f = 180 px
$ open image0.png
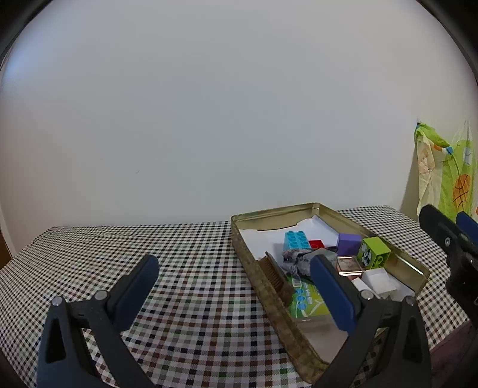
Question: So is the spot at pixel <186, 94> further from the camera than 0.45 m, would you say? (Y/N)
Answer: N

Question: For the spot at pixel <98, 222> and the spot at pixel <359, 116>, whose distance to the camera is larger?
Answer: the spot at pixel <98, 222>

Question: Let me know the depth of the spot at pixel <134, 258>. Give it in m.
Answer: ~0.291 m

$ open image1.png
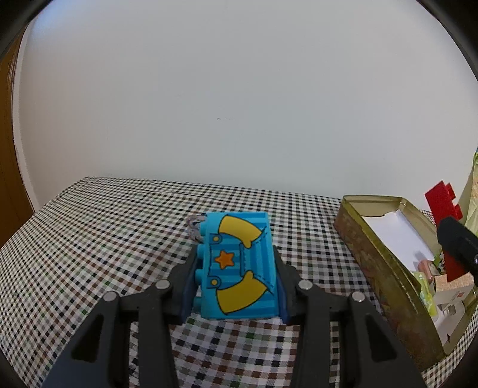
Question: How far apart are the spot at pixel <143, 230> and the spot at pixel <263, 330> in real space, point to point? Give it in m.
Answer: ~0.209 m

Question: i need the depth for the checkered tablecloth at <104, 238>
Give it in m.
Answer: ~0.220 m

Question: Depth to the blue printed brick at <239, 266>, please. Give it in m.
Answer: ~0.094 m

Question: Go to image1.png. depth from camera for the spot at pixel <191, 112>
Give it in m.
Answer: ~0.327 m

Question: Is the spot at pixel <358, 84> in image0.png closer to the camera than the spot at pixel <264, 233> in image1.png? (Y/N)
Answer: N

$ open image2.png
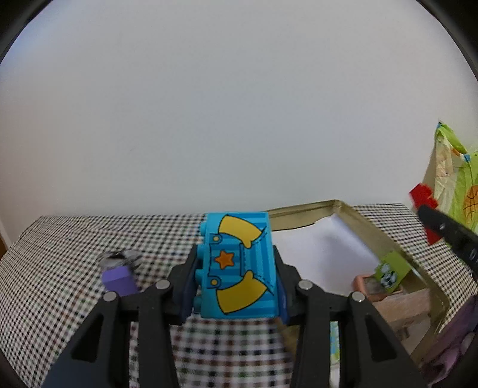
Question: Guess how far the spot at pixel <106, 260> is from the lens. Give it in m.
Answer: ~0.199 m

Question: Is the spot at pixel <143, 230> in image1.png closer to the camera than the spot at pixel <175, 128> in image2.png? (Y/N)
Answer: Y

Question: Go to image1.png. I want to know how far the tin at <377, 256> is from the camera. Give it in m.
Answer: ~0.159 m

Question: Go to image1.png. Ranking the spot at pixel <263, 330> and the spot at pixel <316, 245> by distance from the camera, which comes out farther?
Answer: the spot at pixel <316, 245>

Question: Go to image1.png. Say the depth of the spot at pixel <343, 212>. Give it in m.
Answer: ~0.239 m

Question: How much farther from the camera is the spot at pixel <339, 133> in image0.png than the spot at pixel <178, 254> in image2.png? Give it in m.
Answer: 0.073 m

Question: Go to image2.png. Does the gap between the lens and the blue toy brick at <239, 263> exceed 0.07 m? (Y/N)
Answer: Y

